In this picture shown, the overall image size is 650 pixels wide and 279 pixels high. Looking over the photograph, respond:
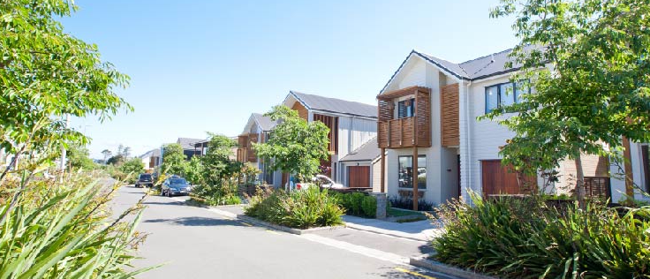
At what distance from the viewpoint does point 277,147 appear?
15.5 meters

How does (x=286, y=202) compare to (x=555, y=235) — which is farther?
(x=286, y=202)

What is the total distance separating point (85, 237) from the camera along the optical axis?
4020 millimetres

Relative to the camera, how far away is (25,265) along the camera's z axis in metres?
3.07

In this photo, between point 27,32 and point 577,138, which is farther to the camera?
point 577,138

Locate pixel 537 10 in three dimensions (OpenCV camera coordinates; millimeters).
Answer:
(4270, -2593, 7538)

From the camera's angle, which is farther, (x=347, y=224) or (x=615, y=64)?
(x=347, y=224)

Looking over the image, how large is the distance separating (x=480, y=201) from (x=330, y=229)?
6416mm

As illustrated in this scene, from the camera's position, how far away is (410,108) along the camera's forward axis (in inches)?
787

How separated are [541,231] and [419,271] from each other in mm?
2495

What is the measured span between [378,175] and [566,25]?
59.8 ft

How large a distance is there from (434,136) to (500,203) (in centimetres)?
1091

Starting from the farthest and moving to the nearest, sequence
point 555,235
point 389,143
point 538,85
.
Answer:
point 389,143 > point 538,85 > point 555,235

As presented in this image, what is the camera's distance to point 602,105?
643 cm

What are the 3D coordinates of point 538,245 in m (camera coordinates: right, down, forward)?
(3.58, 1.77, 6.25)

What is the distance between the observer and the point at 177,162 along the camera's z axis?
43.7m

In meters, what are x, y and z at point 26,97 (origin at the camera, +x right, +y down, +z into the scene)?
(-4.04, -0.57, 5.41)

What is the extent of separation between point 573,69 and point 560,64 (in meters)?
0.66

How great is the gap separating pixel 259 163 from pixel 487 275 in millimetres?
30318

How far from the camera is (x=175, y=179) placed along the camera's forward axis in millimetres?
36590

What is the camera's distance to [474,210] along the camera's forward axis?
803cm

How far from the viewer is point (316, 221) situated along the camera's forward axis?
13.6 metres

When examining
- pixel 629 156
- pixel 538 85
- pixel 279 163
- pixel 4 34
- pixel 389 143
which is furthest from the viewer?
pixel 389 143
